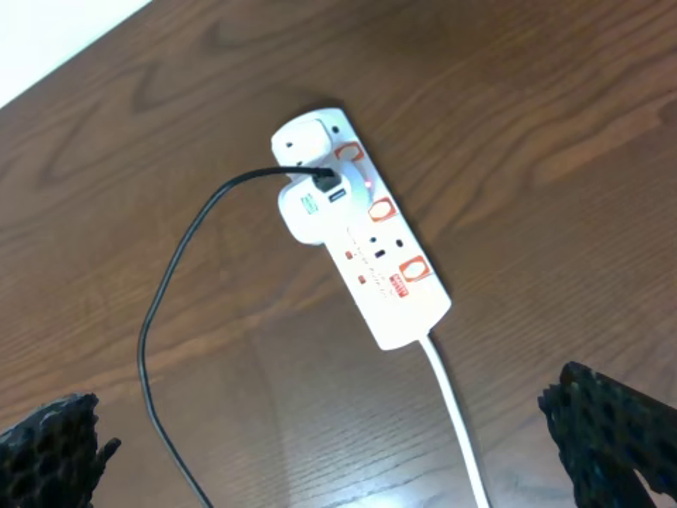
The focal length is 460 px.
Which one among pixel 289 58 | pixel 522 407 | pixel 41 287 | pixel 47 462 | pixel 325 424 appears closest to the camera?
pixel 47 462

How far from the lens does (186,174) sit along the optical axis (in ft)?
1.420

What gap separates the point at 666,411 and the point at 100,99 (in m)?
0.521

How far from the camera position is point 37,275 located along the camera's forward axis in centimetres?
45.6

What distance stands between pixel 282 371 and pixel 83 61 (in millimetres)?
387

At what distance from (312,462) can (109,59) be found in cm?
44.5

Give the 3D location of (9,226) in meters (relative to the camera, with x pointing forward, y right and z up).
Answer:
(0.468, -0.357, 0.030)

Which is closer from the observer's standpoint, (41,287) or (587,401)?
(587,401)

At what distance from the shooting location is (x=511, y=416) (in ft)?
1.204

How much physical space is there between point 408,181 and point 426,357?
148 mm

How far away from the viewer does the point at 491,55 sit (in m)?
0.394

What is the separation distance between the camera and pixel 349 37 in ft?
1.361

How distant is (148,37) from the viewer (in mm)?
453

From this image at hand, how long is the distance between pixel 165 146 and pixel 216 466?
0.306 metres

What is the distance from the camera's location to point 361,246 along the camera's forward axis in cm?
37.2

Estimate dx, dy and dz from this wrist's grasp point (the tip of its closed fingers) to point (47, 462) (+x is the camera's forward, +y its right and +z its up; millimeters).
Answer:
(-19, -44, -2)

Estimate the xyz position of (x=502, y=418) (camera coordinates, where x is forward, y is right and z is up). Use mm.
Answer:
(368, 128, -129)

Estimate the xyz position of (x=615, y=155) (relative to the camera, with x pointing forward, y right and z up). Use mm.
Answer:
(371, 216, 77)

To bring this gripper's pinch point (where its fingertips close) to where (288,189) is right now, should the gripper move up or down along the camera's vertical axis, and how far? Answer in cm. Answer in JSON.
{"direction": "up", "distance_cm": 8.4}

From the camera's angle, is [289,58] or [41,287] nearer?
[289,58]

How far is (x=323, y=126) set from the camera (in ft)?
1.247

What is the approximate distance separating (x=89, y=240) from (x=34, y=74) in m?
0.201

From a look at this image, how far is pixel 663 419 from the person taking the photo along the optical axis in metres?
0.073

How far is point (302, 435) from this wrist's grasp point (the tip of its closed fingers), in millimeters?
324

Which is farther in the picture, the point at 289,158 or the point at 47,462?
the point at 289,158

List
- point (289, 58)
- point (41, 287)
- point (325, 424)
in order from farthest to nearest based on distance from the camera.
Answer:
1. point (41, 287)
2. point (289, 58)
3. point (325, 424)

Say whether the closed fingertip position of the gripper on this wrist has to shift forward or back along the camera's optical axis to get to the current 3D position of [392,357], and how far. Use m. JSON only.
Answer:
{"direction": "forward", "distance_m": 0.290}
